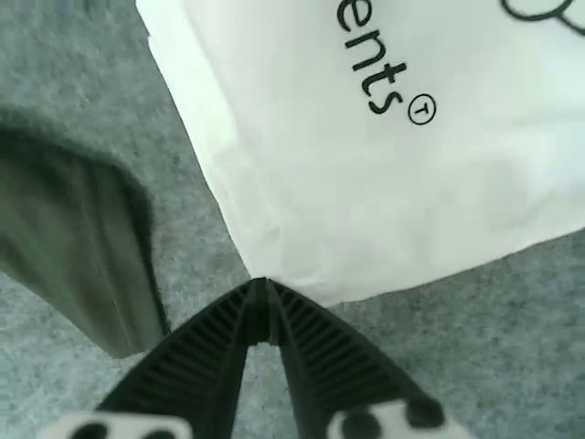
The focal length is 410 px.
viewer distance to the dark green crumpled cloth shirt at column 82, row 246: 0.177 m
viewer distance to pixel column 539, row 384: 0.223 m
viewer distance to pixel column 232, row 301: 0.120 m
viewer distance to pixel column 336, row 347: 0.100 m
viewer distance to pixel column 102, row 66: 0.180 m
